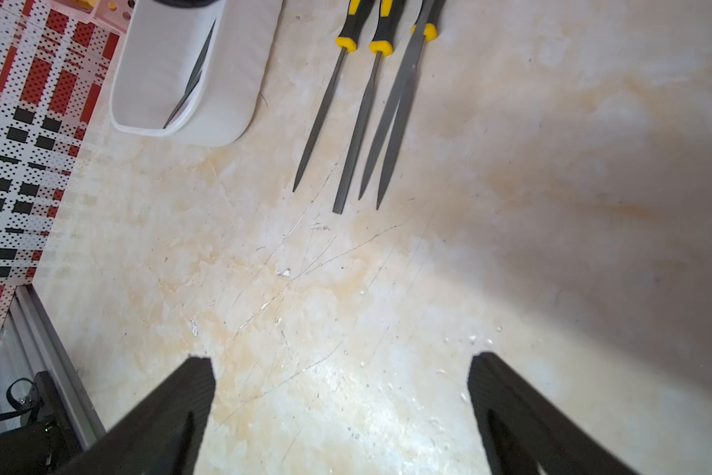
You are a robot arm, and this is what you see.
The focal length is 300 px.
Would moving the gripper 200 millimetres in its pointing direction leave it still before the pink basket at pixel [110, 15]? Yep
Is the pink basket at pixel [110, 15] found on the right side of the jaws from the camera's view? Nope
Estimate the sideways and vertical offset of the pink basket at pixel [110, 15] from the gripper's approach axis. Left 258 millimetres, then up 116 millimetres
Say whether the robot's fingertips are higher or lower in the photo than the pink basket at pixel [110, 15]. Lower
